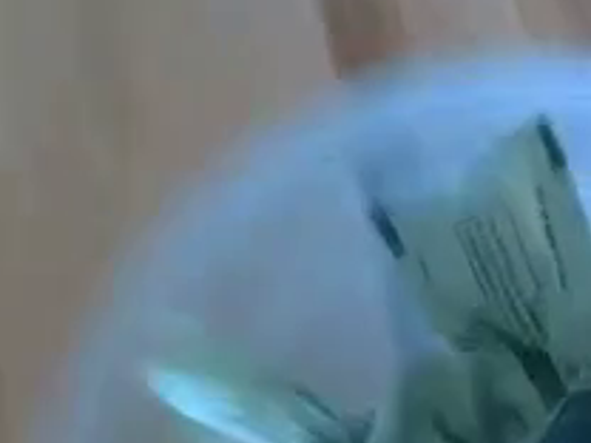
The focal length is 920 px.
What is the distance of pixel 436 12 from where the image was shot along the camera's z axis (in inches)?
8.59

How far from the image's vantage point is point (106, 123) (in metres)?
0.239

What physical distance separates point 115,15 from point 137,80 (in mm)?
21

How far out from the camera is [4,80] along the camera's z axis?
0.254 meters

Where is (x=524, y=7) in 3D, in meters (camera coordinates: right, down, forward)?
(0.053, -0.050, 0.210)

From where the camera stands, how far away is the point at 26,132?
0.246 meters

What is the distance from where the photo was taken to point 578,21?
0.204 m

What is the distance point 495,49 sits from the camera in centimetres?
20.9

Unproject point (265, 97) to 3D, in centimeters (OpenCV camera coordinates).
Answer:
(-0.5, -2.9, 22.6)

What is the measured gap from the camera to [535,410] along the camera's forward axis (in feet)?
0.329

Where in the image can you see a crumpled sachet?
(521, 274)

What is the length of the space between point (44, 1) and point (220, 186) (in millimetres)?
75

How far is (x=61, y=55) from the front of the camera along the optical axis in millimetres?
251
